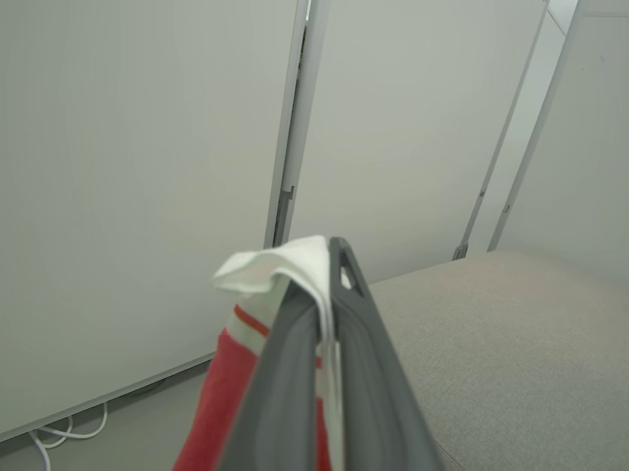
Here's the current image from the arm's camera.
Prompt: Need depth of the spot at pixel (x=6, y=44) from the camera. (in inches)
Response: 15.1 inches

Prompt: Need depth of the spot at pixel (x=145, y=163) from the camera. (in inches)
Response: 21.4 inches

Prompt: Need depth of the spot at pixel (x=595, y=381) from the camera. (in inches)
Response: 18.8 inches

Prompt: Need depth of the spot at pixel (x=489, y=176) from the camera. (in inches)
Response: 54.8 inches

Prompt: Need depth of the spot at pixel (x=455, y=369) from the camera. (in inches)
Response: 18.5 inches

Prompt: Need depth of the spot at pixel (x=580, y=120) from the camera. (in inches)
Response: 42.8 inches

